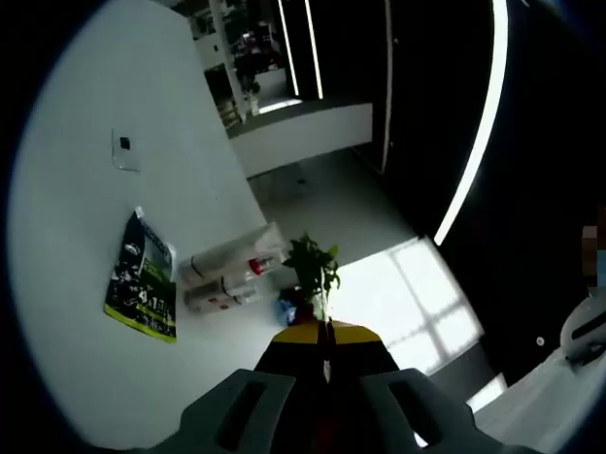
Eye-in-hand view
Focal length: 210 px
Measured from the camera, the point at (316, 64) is 11.5 ft away.
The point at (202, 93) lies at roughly 2.1 ft from the camera.
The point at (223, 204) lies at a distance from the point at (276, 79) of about 18.2 ft.
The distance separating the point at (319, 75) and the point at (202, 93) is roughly 13.8 ft.
